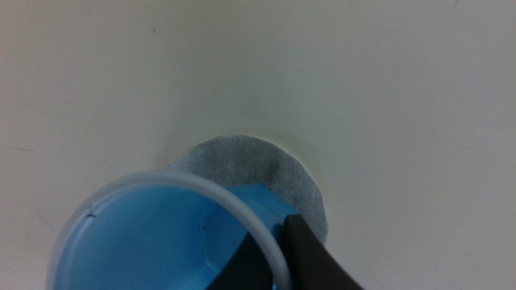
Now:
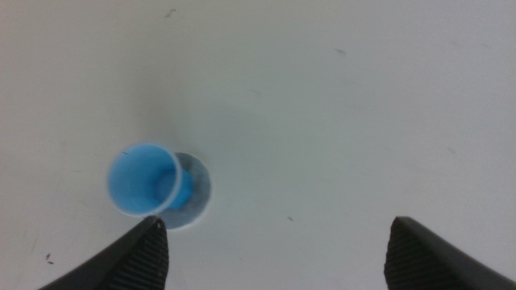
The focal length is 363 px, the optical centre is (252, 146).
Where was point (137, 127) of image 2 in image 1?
[136, 41]
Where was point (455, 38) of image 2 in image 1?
out of view
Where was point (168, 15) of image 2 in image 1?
out of view
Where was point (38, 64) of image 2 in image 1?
out of view
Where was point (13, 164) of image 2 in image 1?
out of view
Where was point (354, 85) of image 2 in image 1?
out of view
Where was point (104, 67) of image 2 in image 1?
out of view
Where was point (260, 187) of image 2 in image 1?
[440, 220]
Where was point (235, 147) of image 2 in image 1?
[382, 112]
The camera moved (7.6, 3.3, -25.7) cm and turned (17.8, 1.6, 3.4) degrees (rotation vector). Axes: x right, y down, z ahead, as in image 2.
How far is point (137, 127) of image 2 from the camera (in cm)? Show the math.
In image 1: (136, 41)
Lens distortion: small
Corrected for the turn = (136, 41) rotated by (-17.8, -1.6, -3.4) degrees = (127, 163)
Disparity in y = 163 - 127 = 36 px
Pixels from centre = 163 - 146 = 17 px
Depth = (focal length * move down - pixels from centre * move ahead) / disparity = (363 * 3.3 - 17 * (-25.7)) / 36 = (1197.9 - (-436.9)) / 36 = 1634.8 / 36 = 45.4 cm
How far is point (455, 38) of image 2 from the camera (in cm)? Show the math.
In image 1: out of view, so can't triangulate
Depth by eye ~ 41.8 cm
